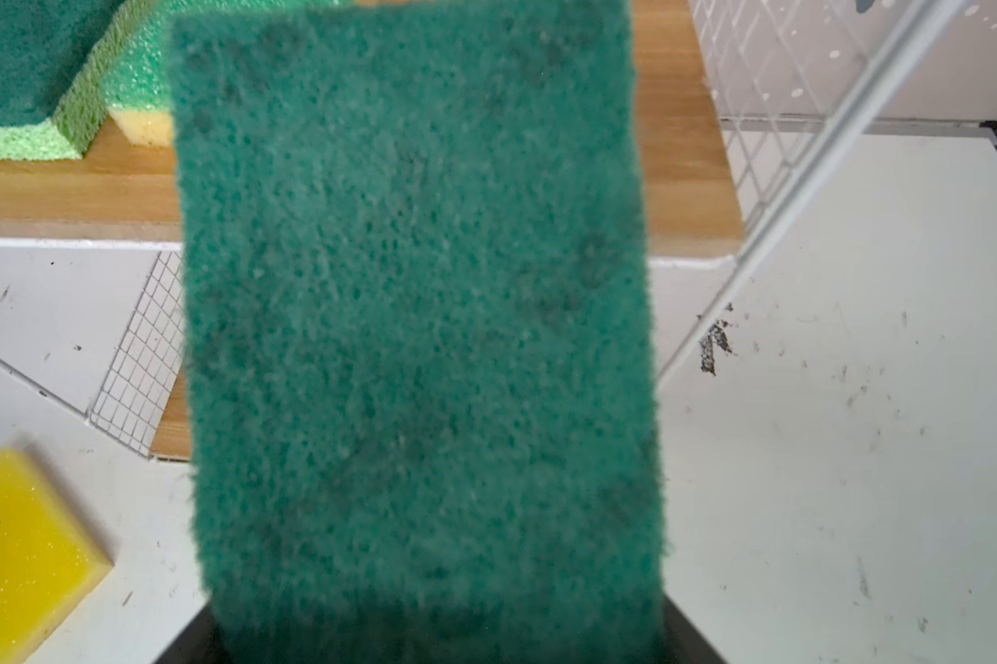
If the gripper drifted off the yellow sponge at (15, 562) and ended up over the skewed green sponge at (420, 355), which way did it drift, right or left?
[1] left
[2] right
Answer: 2
Compared with the yellow sponge at (15, 562), which side edge of the frame is the skewed green sponge at (420, 355) closer to, left or right?
[1] right
[2] left
Answer: 1
With +z pointing forward from the camera, does the yellow sponge at (15, 562) have the greater z coordinate compared with the skewed green sponge at (420, 355)?
[1] no
[2] yes
Answer: 2
To touch the skewed green sponge at (420, 355), would the camera have to travel farther than the yellow sponge at (15, 562) is from it?
[1] yes
[2] no
Answer: 2
